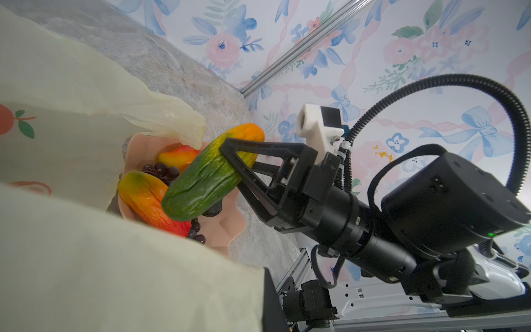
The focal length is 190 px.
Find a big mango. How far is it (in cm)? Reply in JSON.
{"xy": [209, 179], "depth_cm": 16.8}
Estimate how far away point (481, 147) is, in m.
0.54
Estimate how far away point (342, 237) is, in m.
0.17
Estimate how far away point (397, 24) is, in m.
0.64
